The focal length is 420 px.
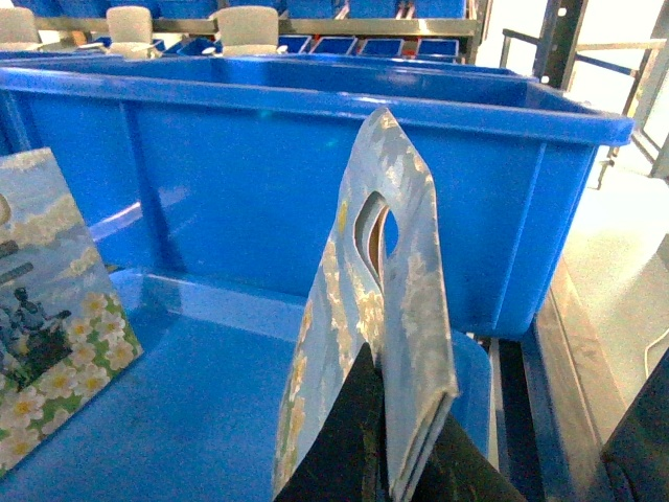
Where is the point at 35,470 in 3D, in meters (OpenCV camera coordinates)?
(-0.172, 0.116, 0.233)

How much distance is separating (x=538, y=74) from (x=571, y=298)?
47.8cm

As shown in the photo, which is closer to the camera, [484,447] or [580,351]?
[484,447]

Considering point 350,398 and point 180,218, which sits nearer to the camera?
point 350,398

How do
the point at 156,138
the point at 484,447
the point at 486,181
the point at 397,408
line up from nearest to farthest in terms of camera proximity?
the point at 397,408, the point at 484,447, the point at 486,181, the point at 156,138

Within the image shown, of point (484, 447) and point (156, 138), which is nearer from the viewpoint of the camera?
point (484, 447)

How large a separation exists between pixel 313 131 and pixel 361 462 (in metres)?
0.246

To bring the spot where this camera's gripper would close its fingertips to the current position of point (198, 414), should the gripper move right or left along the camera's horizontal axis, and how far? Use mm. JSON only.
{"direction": "left", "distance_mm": 103}

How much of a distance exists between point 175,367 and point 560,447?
255mm

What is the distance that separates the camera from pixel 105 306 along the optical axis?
0.282 m

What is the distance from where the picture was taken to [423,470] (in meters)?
0.064

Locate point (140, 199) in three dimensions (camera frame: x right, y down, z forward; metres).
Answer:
(-0.164, -0.050, 0.337)

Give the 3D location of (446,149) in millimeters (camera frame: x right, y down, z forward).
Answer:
(64, -70, 262)

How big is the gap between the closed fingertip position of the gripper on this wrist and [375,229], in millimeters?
45

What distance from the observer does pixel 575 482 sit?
21.3 centimetres

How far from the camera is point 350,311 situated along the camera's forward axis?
0.132 metres

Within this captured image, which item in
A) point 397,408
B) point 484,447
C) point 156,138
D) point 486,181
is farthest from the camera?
point 156,138

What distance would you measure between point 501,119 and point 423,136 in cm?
4.6

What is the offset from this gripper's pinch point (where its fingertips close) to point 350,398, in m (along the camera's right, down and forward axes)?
(-0.008, 0.002, -0.025)

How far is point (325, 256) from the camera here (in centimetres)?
16.9

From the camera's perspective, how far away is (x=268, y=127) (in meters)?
0.286

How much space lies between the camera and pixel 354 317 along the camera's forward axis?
5.01 inches

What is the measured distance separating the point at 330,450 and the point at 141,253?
359 millimetres

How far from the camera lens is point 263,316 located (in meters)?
0.341

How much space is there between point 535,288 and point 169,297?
0.970ft

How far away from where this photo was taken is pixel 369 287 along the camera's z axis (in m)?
0.122

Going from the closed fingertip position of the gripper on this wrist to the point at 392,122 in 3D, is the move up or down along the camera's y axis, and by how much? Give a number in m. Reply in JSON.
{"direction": "up", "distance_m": 0.064}
